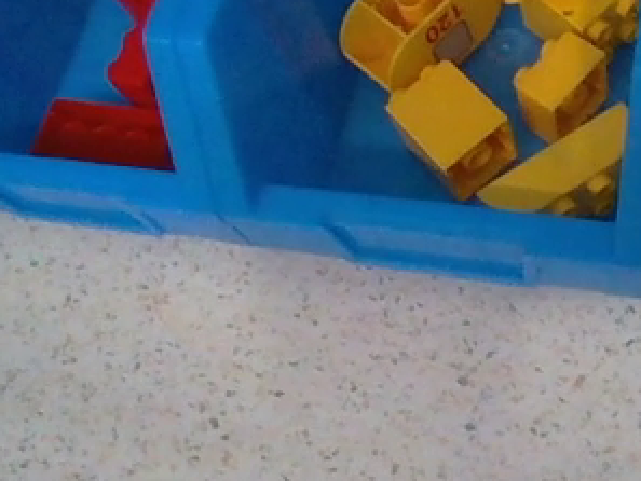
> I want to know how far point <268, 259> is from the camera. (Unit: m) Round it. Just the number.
0.36
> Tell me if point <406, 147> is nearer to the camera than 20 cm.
no
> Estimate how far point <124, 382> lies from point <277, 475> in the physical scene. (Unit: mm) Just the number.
80
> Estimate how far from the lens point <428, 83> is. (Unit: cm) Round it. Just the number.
33
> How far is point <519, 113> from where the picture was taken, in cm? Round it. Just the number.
34
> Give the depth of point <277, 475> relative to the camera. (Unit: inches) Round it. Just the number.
13
